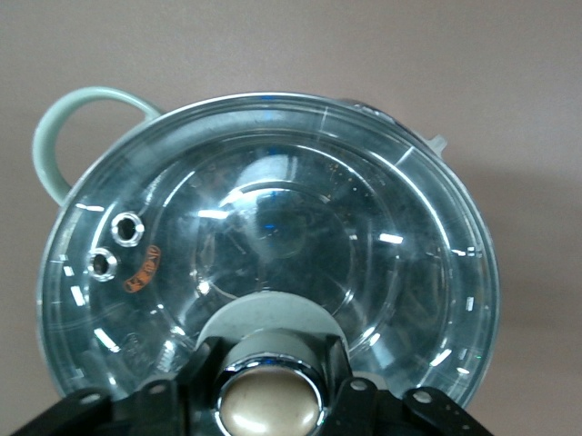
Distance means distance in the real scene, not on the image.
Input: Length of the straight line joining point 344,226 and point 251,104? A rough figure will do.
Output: 9cm.
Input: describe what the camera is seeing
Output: A round pot with a clear lid sits on a plain brownish surface, with black gripper fingers around the lid's knob.
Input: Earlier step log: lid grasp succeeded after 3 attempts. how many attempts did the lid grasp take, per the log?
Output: The lid grasp took 3 attempts.
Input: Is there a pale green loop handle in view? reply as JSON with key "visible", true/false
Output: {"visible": true}
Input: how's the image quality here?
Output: a bit soft and grainy, with glare
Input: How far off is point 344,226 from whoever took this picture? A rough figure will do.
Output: 21cm.
